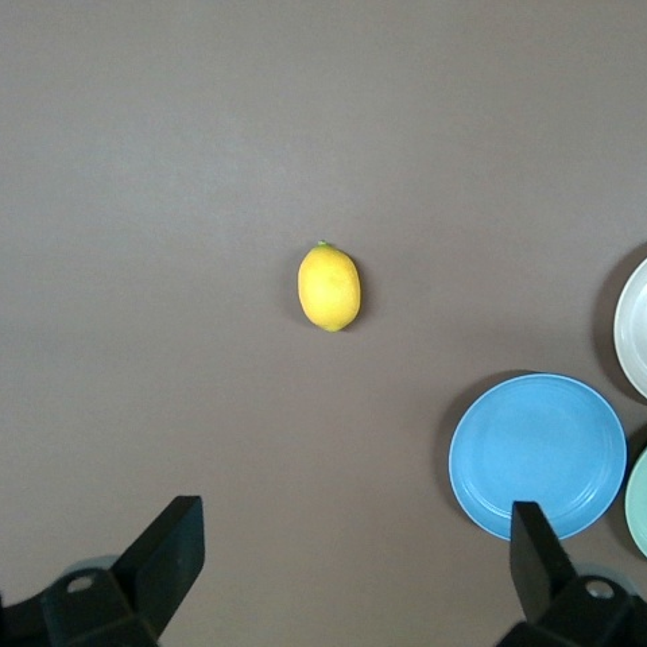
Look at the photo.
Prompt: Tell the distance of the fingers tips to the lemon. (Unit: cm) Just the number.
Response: 37.4

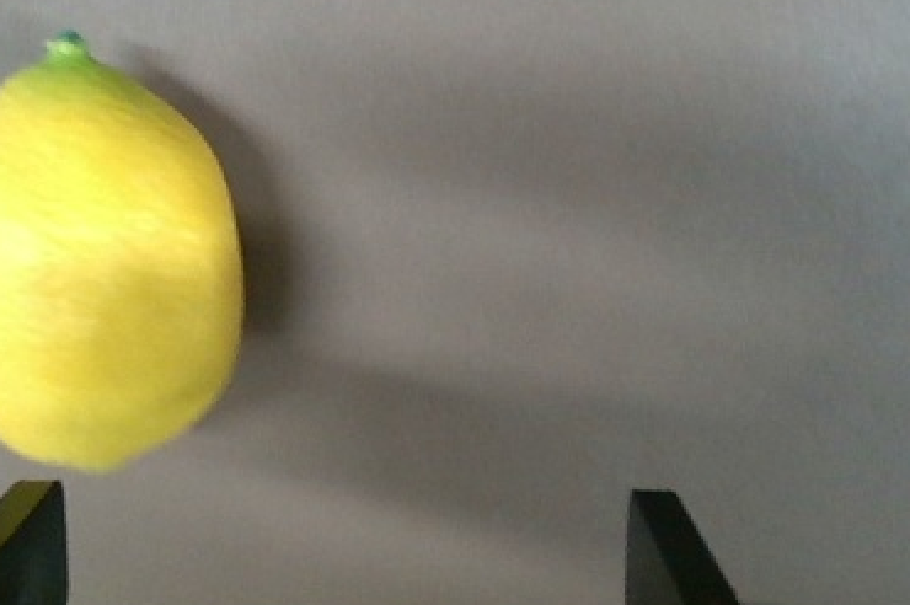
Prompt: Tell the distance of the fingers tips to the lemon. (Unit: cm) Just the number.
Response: 7.2

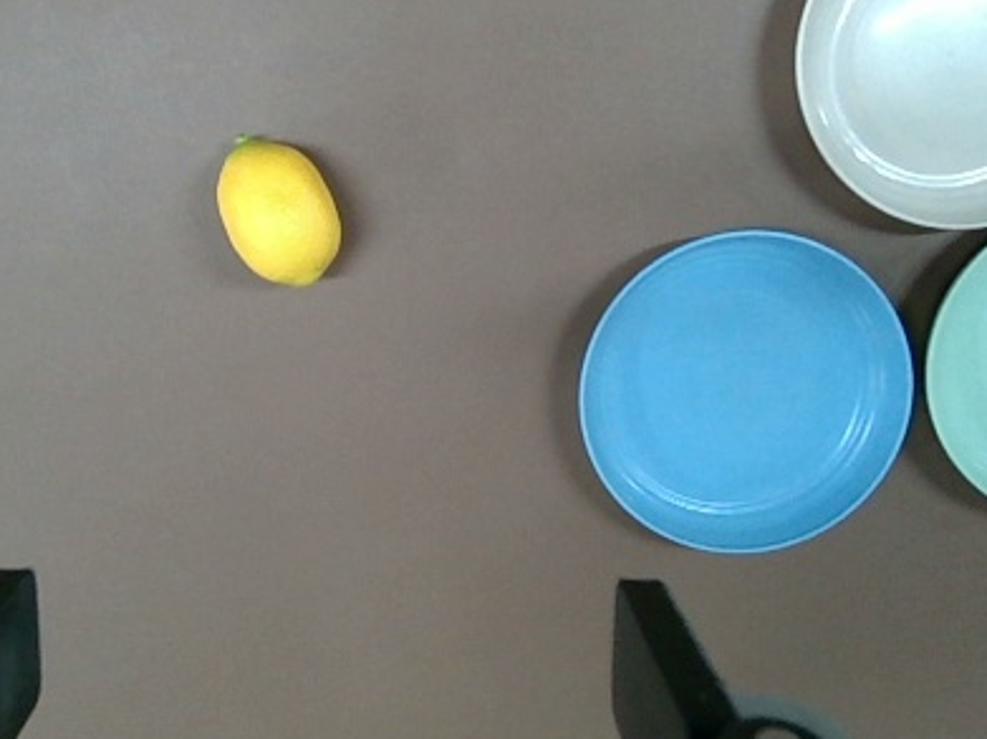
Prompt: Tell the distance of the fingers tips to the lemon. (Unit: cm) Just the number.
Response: 38.8

